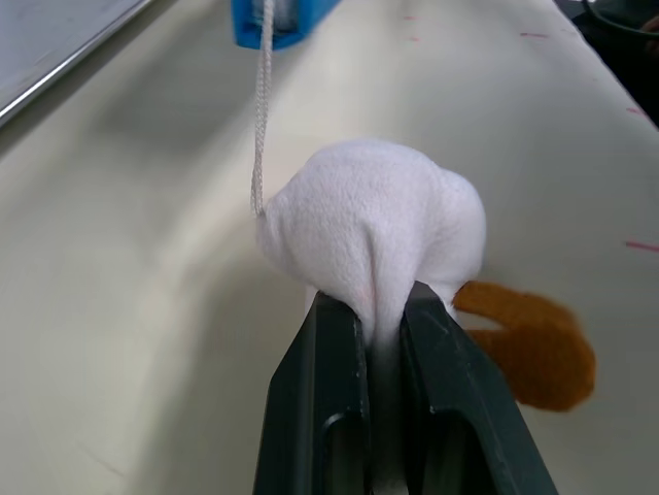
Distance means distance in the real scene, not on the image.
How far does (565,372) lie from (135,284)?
0.393 ft

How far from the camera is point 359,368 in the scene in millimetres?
60

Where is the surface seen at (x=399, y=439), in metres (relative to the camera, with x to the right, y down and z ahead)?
(0.011, 0.033, 0.068)

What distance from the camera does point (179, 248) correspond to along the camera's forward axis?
5.15 inches

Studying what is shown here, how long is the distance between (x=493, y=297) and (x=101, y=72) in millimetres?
199

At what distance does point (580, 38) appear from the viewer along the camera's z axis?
26.5 centimetres

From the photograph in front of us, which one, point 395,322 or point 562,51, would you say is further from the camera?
point 562,51

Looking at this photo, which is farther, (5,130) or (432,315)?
(5,130)

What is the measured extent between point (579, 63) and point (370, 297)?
25.2cm

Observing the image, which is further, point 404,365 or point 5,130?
point 5,130

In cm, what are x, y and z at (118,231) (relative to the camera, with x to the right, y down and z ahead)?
(-7.0, -0.5, 13.3)

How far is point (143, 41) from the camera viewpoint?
212 millimetres

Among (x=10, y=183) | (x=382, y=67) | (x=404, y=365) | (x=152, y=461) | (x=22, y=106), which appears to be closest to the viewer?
(x=404, y=365)

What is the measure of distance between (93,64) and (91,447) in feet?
0.594

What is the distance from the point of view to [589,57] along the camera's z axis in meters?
0.248

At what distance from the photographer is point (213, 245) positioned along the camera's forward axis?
0.133 m

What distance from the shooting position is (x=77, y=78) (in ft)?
0.614

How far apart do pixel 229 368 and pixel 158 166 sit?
0.088 meters

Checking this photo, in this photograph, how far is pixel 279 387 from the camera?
0.205ft

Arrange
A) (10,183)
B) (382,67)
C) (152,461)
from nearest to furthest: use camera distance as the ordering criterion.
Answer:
1. (152,461)
2. (10,183)
3. (382,67)

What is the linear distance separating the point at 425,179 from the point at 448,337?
3.5 cm

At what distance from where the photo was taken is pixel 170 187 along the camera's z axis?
0.483ft

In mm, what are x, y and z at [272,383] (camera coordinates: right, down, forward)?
(-9, 21, 63)
